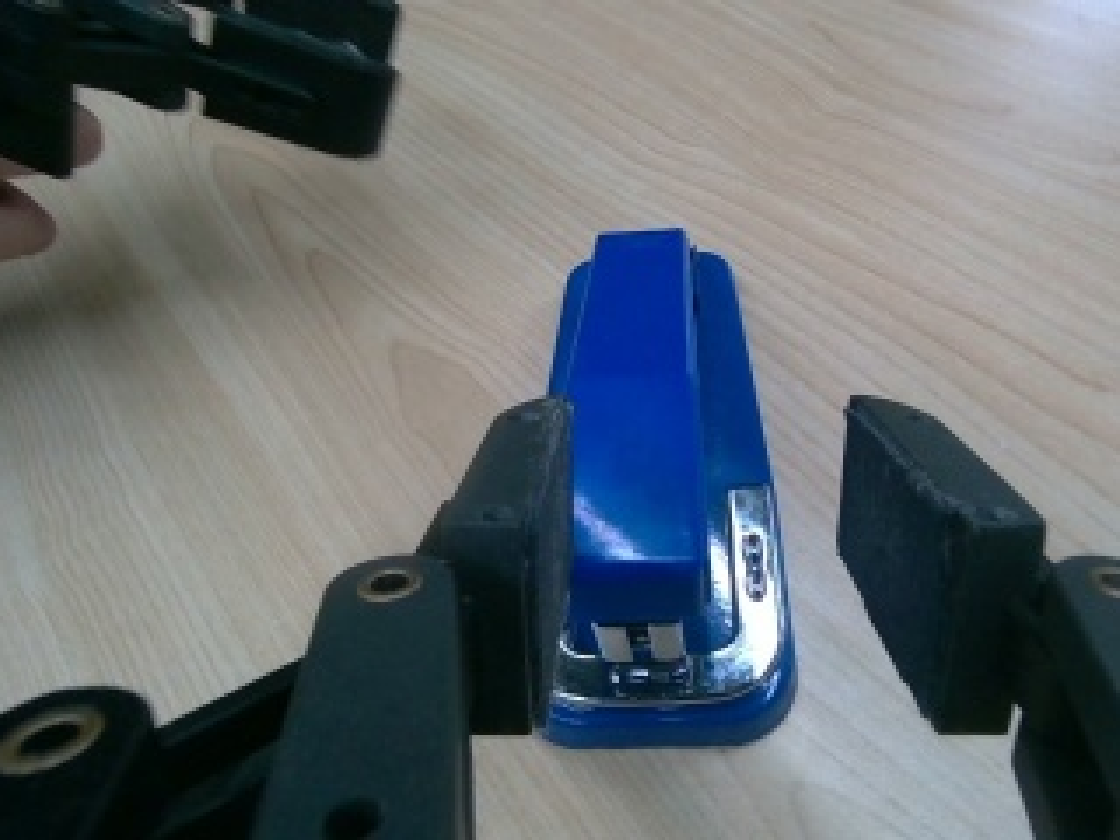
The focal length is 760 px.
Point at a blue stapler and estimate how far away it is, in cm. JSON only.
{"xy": [673, 677], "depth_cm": 14.5}
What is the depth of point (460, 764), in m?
0.05
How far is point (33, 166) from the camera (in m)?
0.19
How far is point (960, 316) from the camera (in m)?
0.21
